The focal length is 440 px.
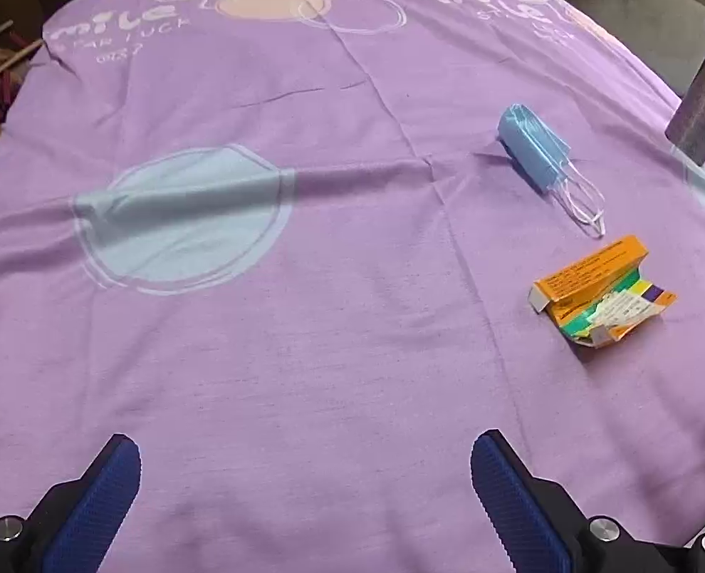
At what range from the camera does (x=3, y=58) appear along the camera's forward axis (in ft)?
2.884

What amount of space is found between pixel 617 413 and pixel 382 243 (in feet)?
0.643

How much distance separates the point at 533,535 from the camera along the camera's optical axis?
0.075 metres

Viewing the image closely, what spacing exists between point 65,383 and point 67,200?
137 mm

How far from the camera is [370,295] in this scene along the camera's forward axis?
270 millimetres

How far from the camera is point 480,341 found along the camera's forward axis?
26.0 cm

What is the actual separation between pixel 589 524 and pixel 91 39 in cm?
66.2

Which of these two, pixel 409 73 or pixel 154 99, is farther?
pixel 409 73

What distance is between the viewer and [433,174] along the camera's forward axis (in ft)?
1.077

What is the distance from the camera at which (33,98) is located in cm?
36.2

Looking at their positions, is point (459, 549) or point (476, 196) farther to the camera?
point (476, 196)

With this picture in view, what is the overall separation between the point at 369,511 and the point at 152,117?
0.360m

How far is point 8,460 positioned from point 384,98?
41.3 cm

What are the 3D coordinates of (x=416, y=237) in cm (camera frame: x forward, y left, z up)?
(29.8, -4.4, 3.4)

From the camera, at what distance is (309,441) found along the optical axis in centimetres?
21.8

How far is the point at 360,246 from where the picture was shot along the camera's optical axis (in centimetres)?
28.9

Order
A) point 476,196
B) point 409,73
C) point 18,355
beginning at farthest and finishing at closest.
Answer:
1. point 409,73
2. point 476,196
3. point 18,355

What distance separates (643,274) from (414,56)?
0.324 m

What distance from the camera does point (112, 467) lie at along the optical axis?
86 millimetres

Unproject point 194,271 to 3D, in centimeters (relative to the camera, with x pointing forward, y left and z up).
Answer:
(26.6, 9.9, 1.0)

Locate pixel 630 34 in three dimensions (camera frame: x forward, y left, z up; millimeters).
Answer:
(1099, -978, 874)

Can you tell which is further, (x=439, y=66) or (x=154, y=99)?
(x=439, y=66)

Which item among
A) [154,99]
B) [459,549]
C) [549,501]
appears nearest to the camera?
[549,501]
